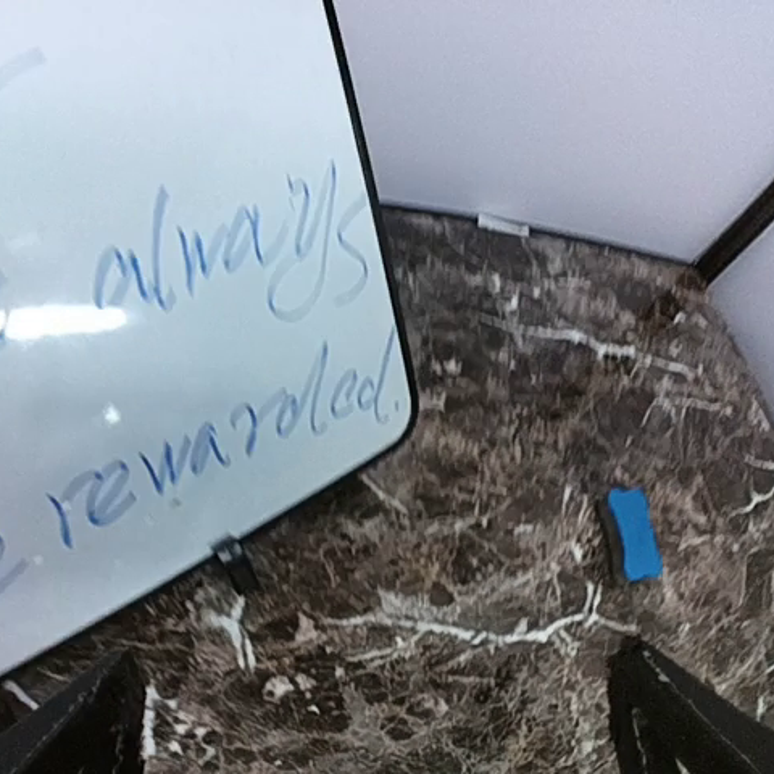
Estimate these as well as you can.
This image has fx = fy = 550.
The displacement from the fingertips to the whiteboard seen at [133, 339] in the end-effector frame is 0.100 meters left, 0.018 meters up and 0.143 meters forward.
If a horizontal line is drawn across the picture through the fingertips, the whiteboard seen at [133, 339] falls above it.
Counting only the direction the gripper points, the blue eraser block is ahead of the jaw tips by 0.229 meters.
